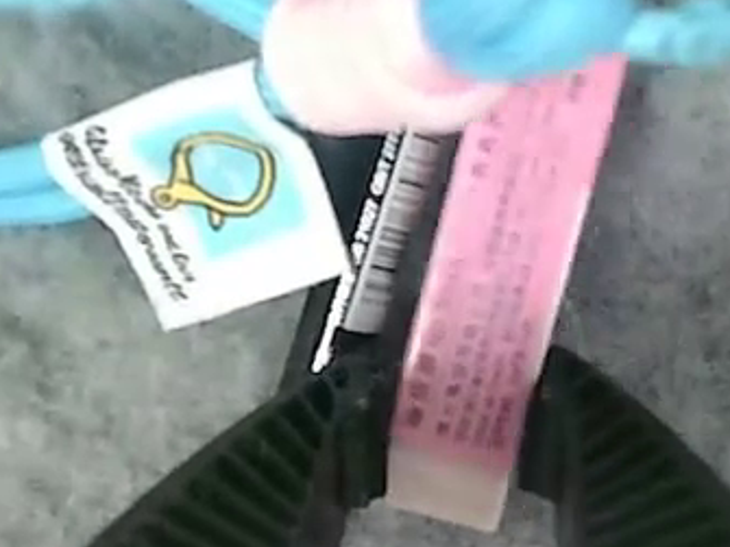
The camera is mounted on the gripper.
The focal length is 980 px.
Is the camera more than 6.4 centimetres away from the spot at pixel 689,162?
yes

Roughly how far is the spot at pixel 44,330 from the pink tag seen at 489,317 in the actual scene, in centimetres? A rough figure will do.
around 6 centimetres

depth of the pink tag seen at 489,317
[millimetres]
around 114 millimetres

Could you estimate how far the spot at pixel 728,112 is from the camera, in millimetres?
around 122 millimetres

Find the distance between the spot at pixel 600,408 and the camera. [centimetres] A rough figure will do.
around 11 centimetres

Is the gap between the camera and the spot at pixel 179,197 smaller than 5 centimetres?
no

